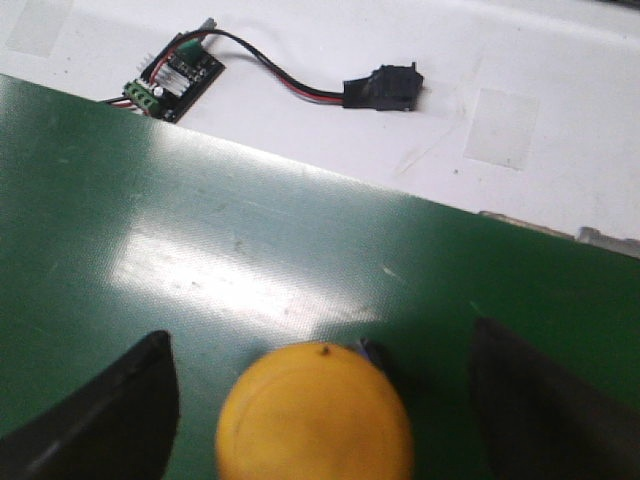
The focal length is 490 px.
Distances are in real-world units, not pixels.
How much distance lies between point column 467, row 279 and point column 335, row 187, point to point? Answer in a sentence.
The distance is about 5.7 centimeters.
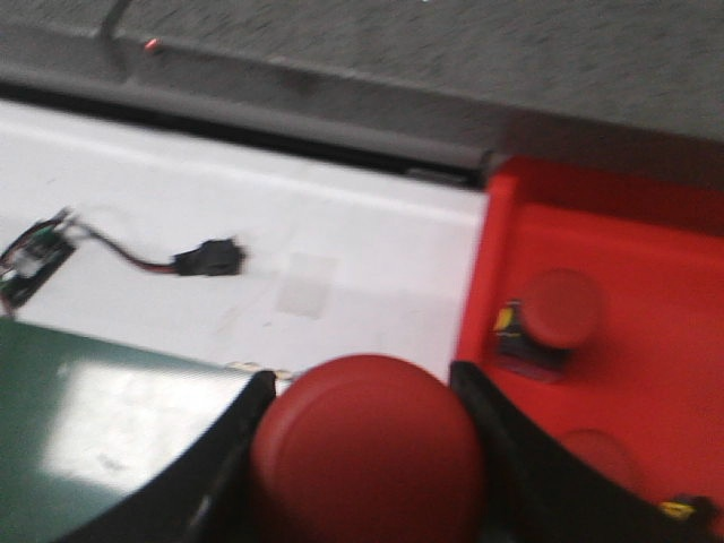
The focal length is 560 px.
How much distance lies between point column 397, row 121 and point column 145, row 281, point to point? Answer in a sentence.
The distance is about 18.5 centimeters.
